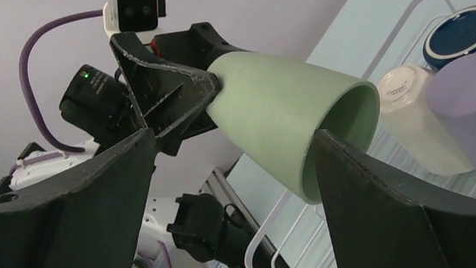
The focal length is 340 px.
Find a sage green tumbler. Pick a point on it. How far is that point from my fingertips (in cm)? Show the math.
Where the fingertips would meet: at (233, 135), depth ≈ 14.9 cm
Sage green tumbler: at (273, 101), depth ≈ 18.8 cm
Forward = object depth - fingertip depth = 18.8 - 14.9 = 3.9 cm
Right of the fingertips ≈ 2.2 cm
Down from the fingertips ≈ -1.5 cm
Distance = sqrt(forward^2 + right^2 + down^2) = sqrt(3.9^2 + 2.2^2 + (-1.5)^2) = 4.7 cm
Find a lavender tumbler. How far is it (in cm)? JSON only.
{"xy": [468, 94], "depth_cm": 24.2}
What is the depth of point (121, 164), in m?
0.107
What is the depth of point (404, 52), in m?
0.554
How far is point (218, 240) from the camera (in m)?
0.521
